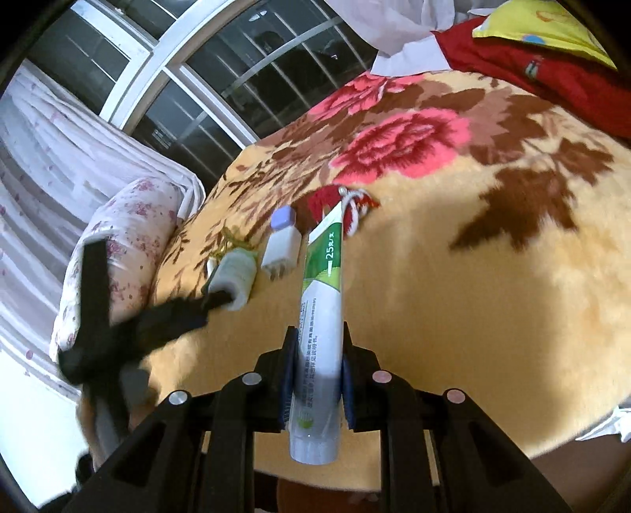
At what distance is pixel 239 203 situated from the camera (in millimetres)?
463

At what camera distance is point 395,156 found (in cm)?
25.8

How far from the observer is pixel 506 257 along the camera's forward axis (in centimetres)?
10.2

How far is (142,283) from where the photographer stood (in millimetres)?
516

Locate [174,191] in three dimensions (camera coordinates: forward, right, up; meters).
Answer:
(0.682, -0.486, 0.277)

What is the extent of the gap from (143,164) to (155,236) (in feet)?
0.879

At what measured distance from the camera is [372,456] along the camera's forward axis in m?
0.097

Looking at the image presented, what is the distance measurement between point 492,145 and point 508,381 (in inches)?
9.29

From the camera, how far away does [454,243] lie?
0.135 metres

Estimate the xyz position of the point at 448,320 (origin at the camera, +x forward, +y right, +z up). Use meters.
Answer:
(0.107, 0.066, -0.023)

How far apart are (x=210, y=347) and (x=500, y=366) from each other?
0.814 feet

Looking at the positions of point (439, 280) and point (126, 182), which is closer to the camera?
point (439, 280)

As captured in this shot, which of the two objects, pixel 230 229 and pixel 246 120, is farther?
pixel 246 120

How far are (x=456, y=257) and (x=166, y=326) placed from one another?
19.1cm

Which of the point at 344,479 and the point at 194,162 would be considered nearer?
the point at 344,479

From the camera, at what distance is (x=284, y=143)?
0.517m

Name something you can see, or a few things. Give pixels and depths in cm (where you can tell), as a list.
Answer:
- pale green bottle (235,276): 24.7 cm
- barred window (221,79)
- floral blanket (473,276): 11.2 cm
- floral pillow (118,253): 45.5 cm

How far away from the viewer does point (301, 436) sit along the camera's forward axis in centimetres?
8.5
